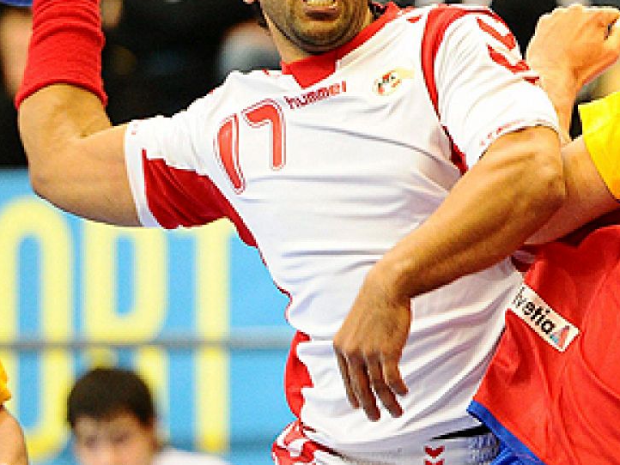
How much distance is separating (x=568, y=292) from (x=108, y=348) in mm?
8115

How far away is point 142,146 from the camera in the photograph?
8.27 meters

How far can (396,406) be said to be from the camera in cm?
691

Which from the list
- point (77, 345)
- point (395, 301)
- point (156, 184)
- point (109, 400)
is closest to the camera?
point (395, 301)

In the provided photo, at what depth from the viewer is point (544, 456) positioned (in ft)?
23.6

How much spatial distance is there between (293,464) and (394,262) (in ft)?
4.40

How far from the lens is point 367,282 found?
268 inches

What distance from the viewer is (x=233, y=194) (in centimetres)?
800

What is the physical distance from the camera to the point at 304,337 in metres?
7.94

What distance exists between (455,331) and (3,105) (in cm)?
1041

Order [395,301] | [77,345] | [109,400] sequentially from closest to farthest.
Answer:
1. [395,301]
2. [109,400]
3. [77,345]

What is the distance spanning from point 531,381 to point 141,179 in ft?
4.26

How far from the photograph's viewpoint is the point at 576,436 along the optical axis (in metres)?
7.11

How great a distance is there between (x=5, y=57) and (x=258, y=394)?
364cm

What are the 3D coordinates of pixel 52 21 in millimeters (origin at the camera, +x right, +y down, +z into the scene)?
(-604, -495, 8623)

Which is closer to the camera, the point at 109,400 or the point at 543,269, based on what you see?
the point at 543,269

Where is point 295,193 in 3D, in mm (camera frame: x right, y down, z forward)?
(-30, -83, 7724)

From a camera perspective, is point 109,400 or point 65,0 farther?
point 109,400

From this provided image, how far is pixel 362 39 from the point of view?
25.7 feet

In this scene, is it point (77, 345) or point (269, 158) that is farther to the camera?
point (77, 345)

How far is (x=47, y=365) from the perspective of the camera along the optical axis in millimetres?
16020

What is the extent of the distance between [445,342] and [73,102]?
4.45 ft

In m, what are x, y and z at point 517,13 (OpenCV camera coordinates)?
(0.91, -0.97, 16.09)
